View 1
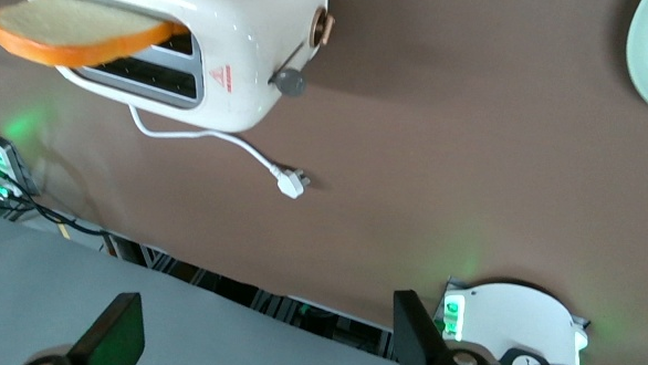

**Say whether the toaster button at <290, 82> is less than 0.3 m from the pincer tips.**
Yes.

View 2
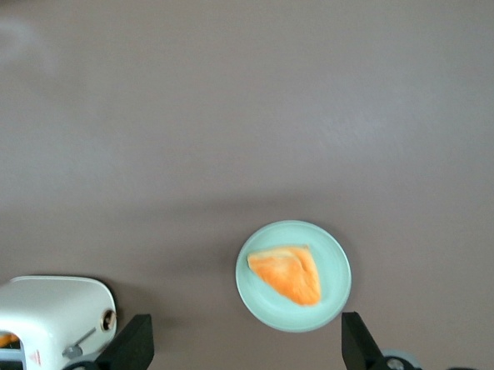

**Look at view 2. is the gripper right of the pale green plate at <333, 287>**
No.

